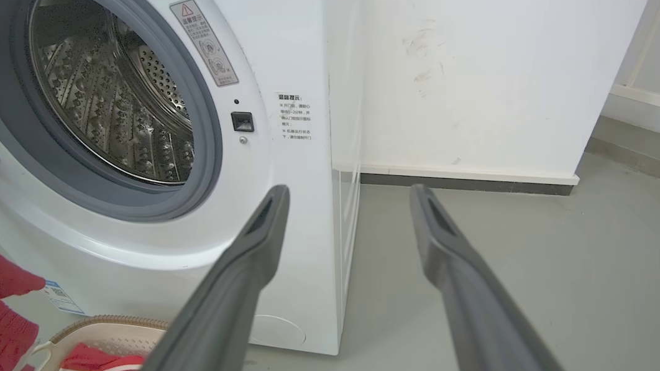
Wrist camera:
Estimate how far from the lens pixel (x=519, y=258) is. (in centimetres) Roughly is fine. Pixel (x=519, y=258) is at a depth of 76 cm.
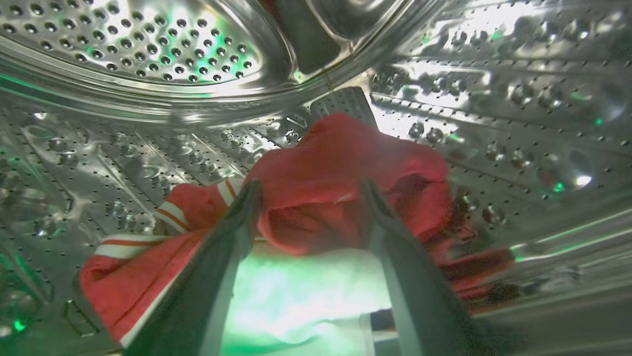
Estimate how far from the lens pixel (x=138, y=69) is. (in centimetres) Roughly is fine. Pixel (x=138, y=69) is at a depth of 28 cm.
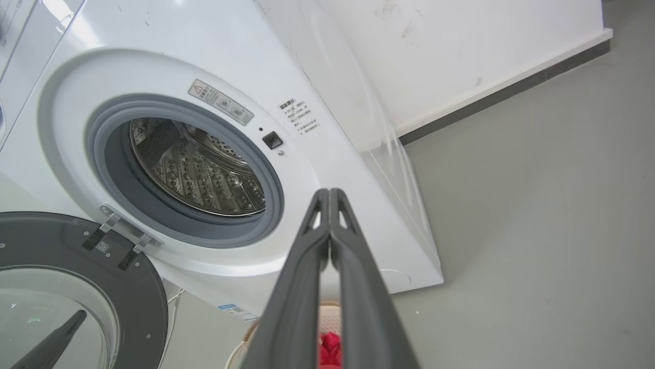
Estimate how far from the lens pixel (x=435, y=312) is. (in centimetres) Roughly is fine. Pixel (x=435, y=312) is at a depth of 53 cm.
